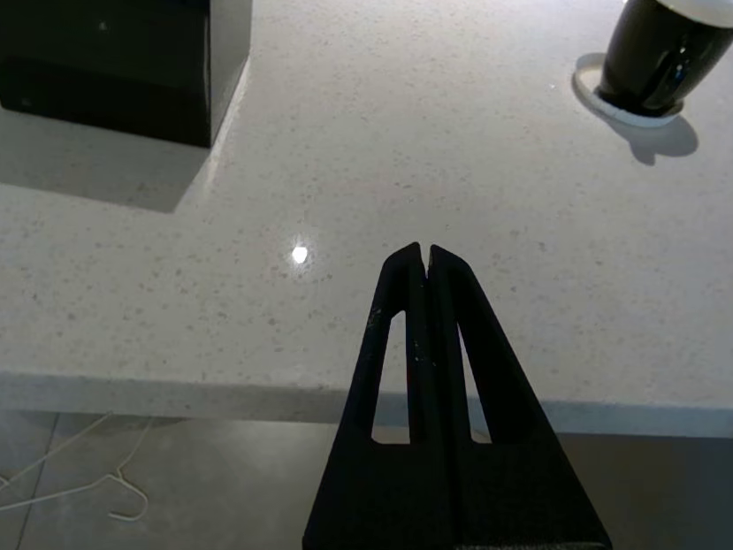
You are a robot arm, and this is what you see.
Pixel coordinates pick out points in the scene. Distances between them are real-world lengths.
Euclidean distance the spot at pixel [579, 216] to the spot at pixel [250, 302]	235 mm
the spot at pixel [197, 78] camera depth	337 mm
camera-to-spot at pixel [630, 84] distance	486 mm
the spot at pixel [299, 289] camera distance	320 mm
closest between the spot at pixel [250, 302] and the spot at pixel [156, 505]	the spot at pixel [250, 302]
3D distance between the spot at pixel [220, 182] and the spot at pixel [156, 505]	808 mm
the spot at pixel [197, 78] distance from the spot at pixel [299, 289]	136 mm
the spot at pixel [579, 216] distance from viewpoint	399 mm
